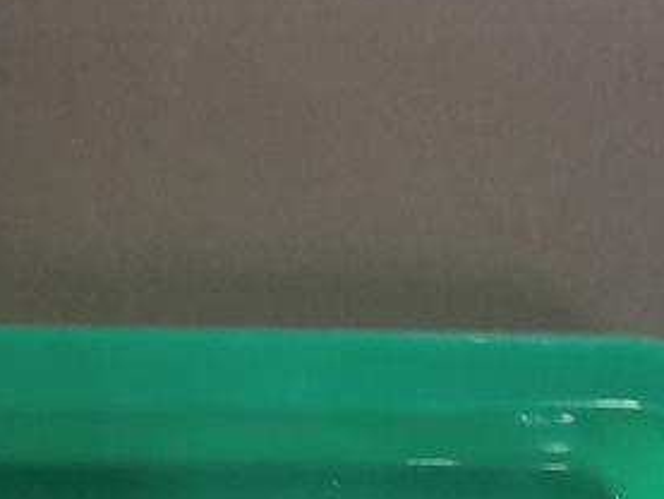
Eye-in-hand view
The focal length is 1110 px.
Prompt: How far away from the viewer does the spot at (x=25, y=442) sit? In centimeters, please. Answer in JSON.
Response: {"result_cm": 21.2}

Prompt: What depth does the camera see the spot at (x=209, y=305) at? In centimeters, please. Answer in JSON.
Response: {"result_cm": 23.0}

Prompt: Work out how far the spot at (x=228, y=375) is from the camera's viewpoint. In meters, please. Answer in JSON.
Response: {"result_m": 0.196}

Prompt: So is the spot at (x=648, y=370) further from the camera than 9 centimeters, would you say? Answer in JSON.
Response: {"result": true}

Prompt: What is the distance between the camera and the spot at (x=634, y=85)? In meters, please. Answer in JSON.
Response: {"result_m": 0.255}

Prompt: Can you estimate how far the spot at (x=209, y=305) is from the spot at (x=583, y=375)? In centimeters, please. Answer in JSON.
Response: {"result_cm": 7.6}

